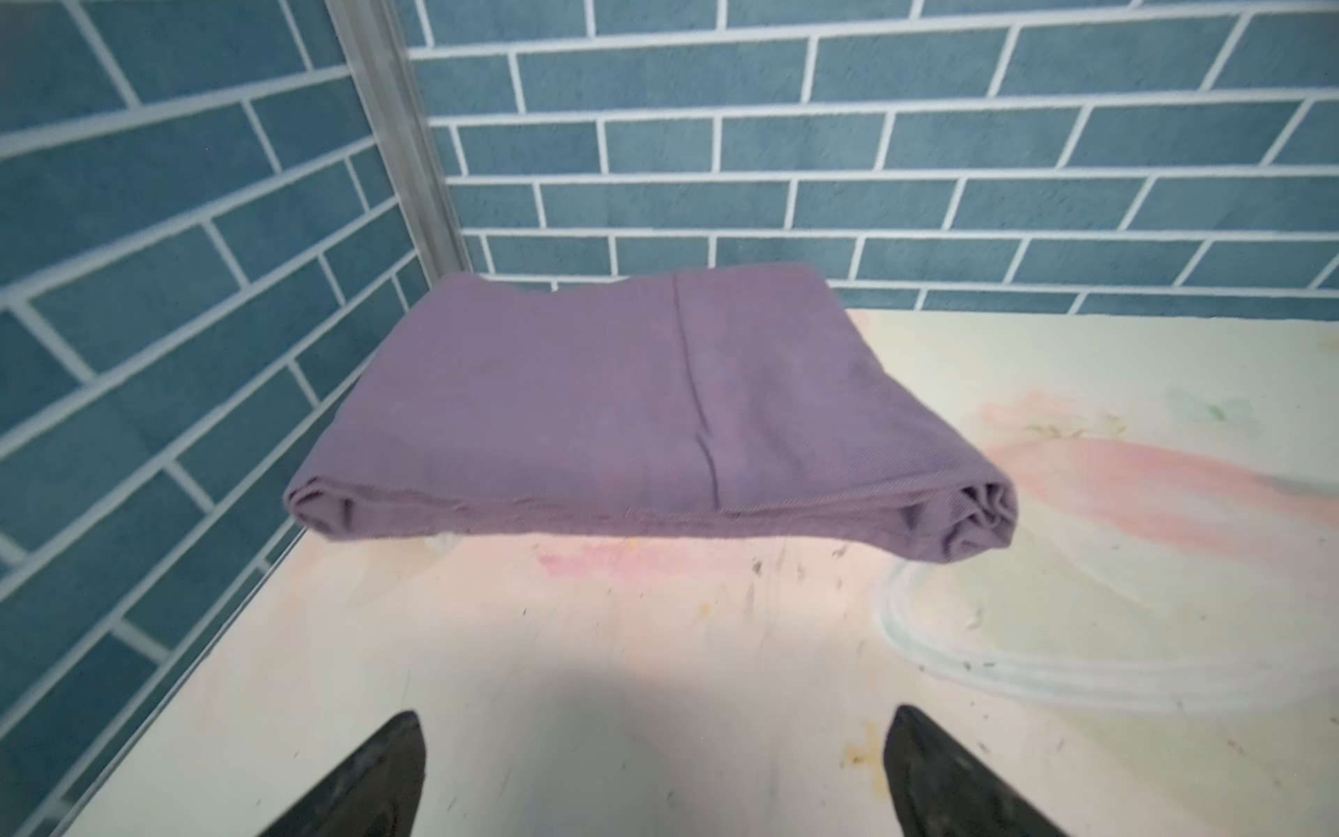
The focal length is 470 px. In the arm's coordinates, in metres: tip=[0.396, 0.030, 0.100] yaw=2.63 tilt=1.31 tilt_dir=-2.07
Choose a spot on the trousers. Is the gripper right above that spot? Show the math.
Trousers: at (616, 413)
Going straight down, the gripper lands at: (665, 821)
Gap right in the image ≈ -0.027 m
Gap up in the image ≈ 0.170 m
Image right, in the arm's axes = (cos(yaw), sin(yaw)) = (cos(2.63), sin(2.63)) = (-0.872, 0.490)
Image up, in the arm's axes = (-sin(yaw), cos(yaw)) = (-0.490, -0.872)
Move = gap right × image right + gap up × image up = -0.027 × (-0.872, 0.490) + 0.170 × (-0.490, -0.872) = (-0.060, -0.161) m
Target = tip + move = (0.396, 0.030) + (-0.060, -0.161) = (0.336, -0.131) m
Distance to move = √((-0.060)² + (-0.161)²) = 0.172 m
Lined up (within 0.02 m)? 0.172 ≥ 0.02, so no
